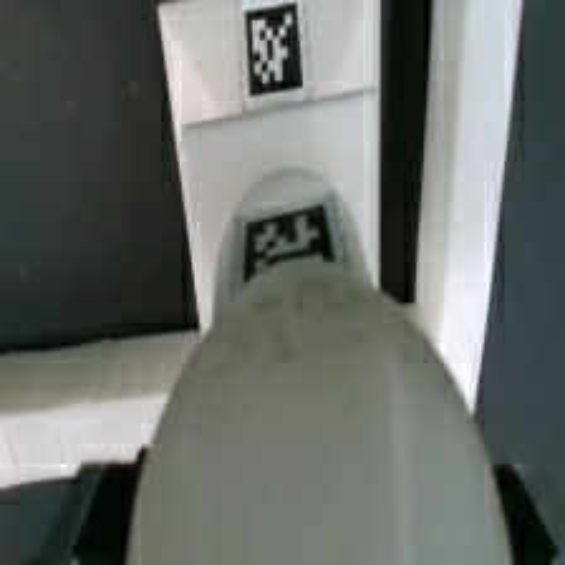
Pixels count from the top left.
**the depth at point [470, 308]? In cm, please. No need to be exact. Reply in plain English.**
Point [470, 308] sits about 17 cm away.

**From the camera, how far is point [228, 215]? In cm, please. No need to be exact. Reply in plain English.**
Its depth is about 16 cm.

**what depth is point [127, 51] at
In cm, please. No need to be exact. Reply in plain English.**
It's about 17 cm away.

**What depth does the camera see point [225, 97] at? In cm, please. No need to be exact. Reply in plain English.**
Point [225, 97] sits about 16 cm away.

